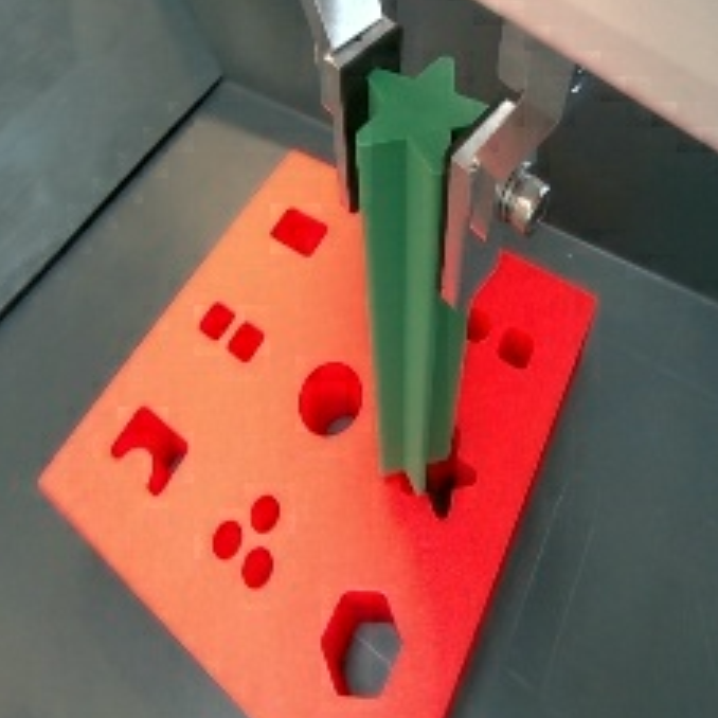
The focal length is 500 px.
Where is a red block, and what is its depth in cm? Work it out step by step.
Position in the image: (230, 474)
Edge pixels: (124, 367), (502, 549)
Size in the image = √((502 - 124)² + (549 - 367)²) = 420 px
Actual size ≈ 23.0 cm
Depth = focal length · actual size / size in the image = 500 · 23.0 / 420 = 27.4 cm
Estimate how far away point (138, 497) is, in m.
0.260
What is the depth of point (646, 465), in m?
0.291
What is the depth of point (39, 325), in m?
0.388
